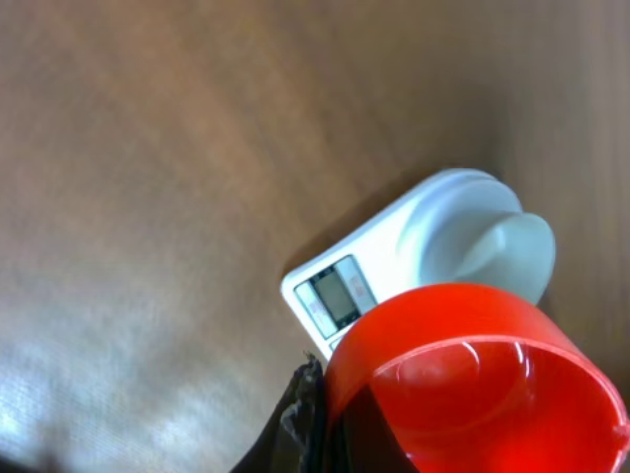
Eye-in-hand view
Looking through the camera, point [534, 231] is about 33.9 cm away.
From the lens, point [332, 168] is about 32.7 cm away.
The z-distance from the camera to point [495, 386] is 11.3 cm.
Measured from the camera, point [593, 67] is 41.2 cm away.
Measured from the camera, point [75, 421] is 31.6 cm away.
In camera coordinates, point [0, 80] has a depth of 22.4 cm.
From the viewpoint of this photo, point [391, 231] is 34.5 cm away.
